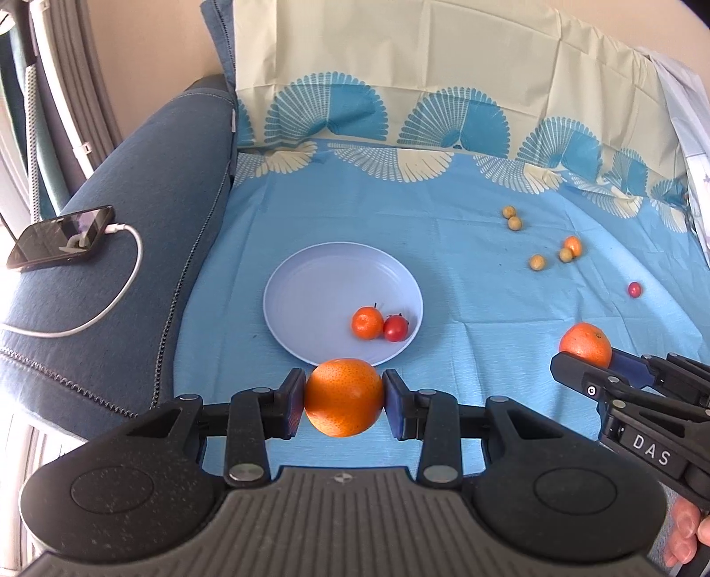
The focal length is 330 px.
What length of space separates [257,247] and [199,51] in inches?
25.37

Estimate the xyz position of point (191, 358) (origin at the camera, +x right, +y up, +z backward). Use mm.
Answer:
(-174, -69, -340)

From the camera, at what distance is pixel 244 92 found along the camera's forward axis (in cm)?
55.4

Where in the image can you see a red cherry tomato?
(395,329)

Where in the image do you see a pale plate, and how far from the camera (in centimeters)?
(310, 284), 43.4 centimeters

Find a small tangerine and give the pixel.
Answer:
(367, 322)

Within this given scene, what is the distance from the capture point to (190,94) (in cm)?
55.8

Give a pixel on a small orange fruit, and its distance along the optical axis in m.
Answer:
(572, 245), 0.495 m

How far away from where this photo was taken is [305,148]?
2.109 ft

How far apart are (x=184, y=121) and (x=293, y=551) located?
62.0cm

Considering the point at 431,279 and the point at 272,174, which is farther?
the point at 272,174

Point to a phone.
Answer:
(62, 238)

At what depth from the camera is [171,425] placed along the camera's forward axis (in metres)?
0.08

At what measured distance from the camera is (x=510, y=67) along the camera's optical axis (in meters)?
0.53

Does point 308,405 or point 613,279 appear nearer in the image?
point 308,405

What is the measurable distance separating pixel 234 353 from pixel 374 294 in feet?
0.63

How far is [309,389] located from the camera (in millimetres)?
131

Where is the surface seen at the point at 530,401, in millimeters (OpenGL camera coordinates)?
(224, -127, -342)

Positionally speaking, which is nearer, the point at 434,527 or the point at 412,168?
the point at 434,527

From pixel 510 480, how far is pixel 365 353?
325 mm

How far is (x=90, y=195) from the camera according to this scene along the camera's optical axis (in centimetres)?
31.2

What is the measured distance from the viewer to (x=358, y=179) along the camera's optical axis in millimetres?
598
